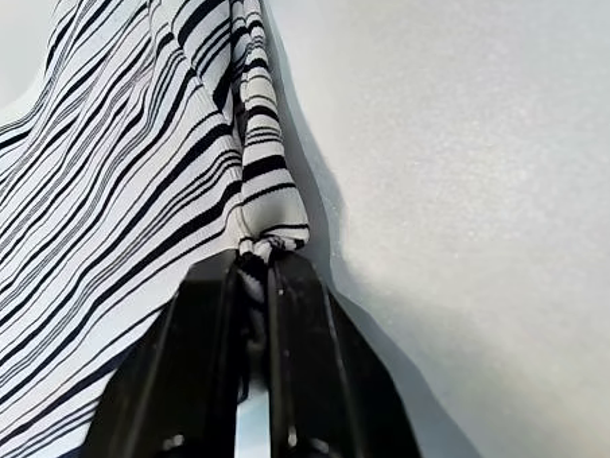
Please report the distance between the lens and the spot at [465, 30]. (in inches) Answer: 3.7 in.
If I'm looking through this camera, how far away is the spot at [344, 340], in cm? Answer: 6.6 cm.
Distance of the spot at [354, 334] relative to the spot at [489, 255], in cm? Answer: 3.1 cm.
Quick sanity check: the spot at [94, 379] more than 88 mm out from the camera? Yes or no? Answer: Yes.
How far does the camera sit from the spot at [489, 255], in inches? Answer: 3.1 in.
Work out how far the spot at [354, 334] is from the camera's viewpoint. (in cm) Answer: 6.8 cm.
